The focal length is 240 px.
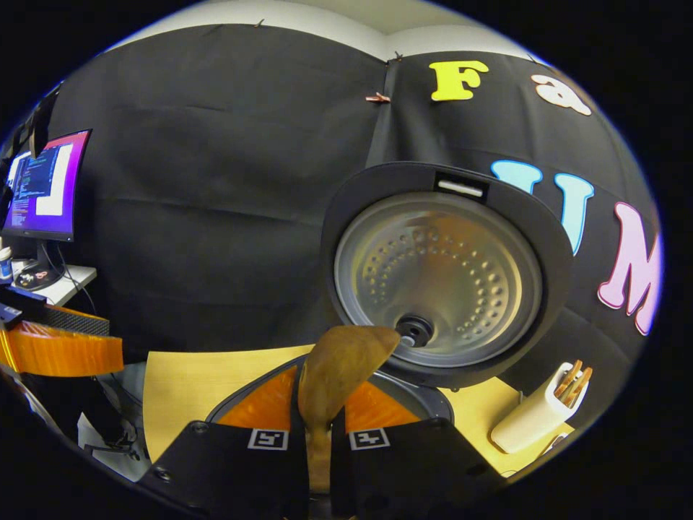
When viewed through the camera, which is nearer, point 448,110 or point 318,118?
point 448,110

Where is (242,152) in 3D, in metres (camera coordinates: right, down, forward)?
(-0.381, -0.471, 0.728)

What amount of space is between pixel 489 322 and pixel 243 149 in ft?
3.04

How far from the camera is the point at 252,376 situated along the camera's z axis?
0.40 metres

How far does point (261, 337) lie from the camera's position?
1.13 metres

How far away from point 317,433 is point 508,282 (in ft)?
0.57

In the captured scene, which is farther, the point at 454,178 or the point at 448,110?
the point at 448,110

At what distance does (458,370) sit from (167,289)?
1.06 m

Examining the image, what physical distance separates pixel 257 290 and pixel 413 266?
967 millimetres

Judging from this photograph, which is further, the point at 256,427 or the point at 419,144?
the point at 419,144

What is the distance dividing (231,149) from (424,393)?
3.128 feet

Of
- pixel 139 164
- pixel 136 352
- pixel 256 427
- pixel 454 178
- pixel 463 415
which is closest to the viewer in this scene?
pixel 256 427

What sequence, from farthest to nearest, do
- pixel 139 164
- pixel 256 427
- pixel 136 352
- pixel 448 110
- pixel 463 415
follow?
pixel 136 352
pixel 448 110
pixel 139 164
pixel 463 415
pixel 256 427

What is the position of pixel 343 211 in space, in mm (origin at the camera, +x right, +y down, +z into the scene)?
(-2, -48, 197)

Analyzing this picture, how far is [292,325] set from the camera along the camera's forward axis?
1057mm

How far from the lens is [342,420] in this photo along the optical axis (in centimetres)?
7.6

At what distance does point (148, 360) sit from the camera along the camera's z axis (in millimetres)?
344

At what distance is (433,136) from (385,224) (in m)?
0.73

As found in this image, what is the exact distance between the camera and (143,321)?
715 mm

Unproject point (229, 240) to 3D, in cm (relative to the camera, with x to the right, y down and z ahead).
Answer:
(-48.5, -9.4, 87.2)

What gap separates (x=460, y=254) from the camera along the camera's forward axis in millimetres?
169

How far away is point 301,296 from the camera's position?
3.356 ft

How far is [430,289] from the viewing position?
199 millimetres
